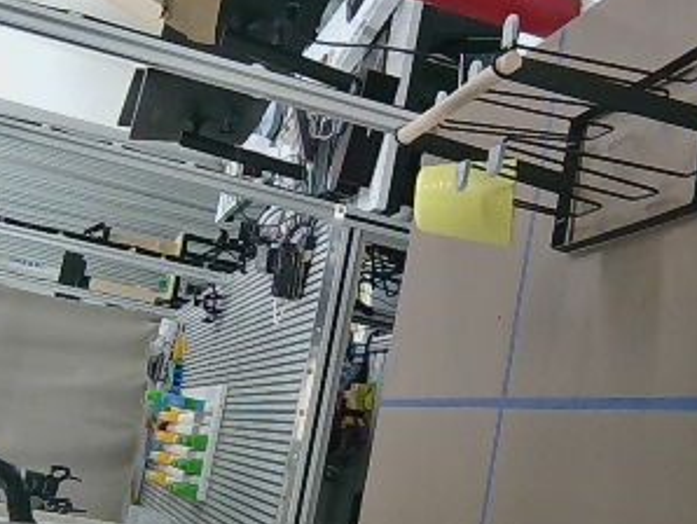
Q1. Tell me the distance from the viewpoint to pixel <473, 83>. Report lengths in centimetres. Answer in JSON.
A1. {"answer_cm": 81.2}

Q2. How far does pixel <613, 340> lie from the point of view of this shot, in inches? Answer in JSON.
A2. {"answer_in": 35.1}

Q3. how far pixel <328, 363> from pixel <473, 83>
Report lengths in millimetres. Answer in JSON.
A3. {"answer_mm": 1292}

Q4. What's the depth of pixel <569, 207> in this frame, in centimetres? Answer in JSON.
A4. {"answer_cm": 102.0}

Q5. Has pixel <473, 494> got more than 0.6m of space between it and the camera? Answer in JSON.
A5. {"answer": true}

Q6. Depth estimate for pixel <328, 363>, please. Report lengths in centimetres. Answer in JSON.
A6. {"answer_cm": 205.5}

